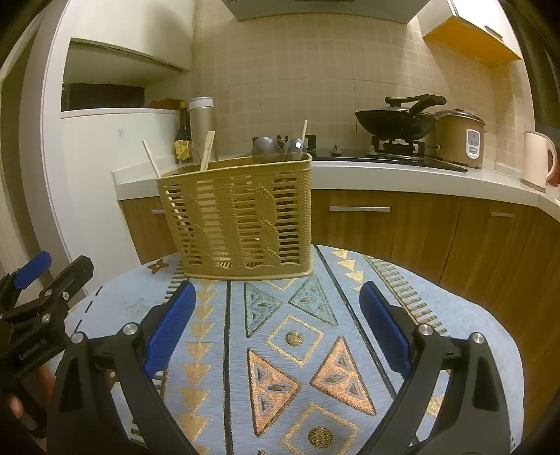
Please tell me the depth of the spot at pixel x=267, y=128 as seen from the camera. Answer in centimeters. 97.1
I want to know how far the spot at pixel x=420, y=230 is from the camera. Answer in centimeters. 46.7
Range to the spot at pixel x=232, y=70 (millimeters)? 856
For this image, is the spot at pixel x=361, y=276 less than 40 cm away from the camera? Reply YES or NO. YES.
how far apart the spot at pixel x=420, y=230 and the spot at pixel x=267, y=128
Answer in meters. 0.816
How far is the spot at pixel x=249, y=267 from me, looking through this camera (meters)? 0.272
